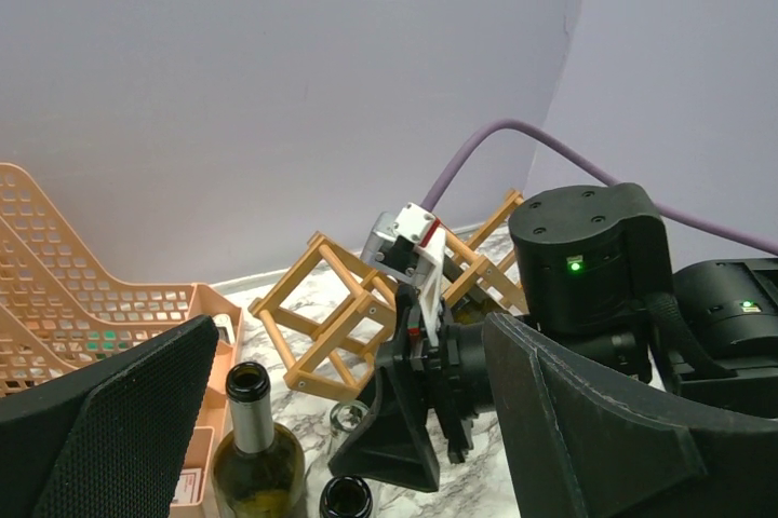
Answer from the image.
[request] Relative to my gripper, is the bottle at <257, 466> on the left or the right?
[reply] Left
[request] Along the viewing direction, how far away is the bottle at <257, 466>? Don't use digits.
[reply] Thirty-four centimetres
